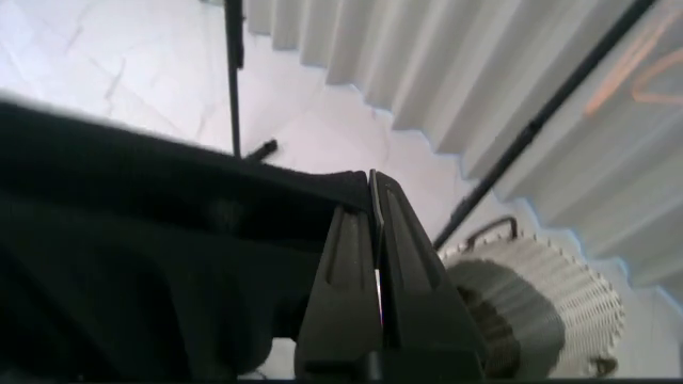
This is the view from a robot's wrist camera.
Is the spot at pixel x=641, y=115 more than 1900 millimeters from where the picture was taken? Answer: No
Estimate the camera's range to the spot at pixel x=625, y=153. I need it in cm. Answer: The camera is 112.9 centimeters from the spot at pixel x=625, y=153.
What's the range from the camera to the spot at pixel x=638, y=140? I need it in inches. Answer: That's 42.9 inches.
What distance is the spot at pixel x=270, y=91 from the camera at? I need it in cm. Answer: I'd say 161.5 centimeters.
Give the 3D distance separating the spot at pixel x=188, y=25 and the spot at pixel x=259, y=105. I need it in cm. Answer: Roughly 68.4 centimeters.
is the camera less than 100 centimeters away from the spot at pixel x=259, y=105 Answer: No
